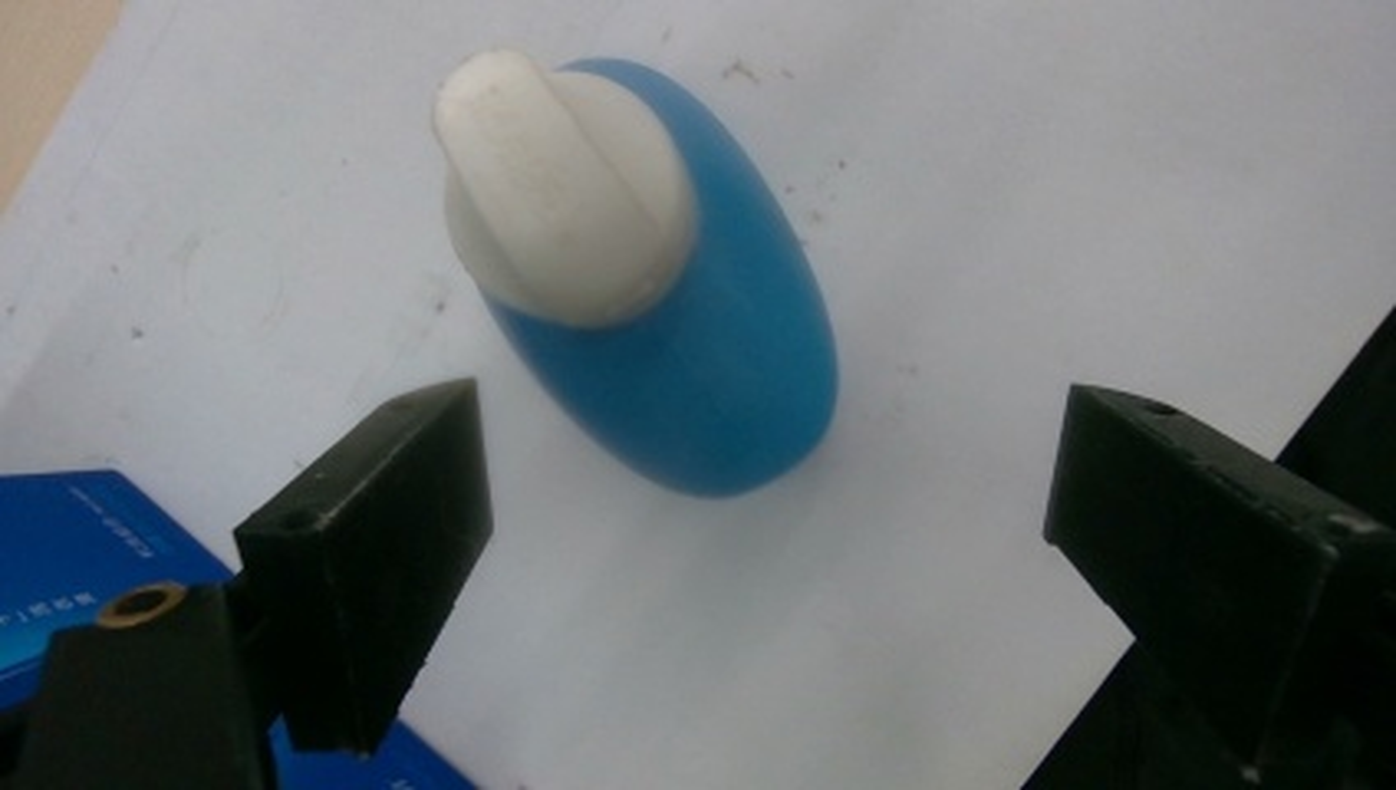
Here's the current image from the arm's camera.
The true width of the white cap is 3.1 cm.
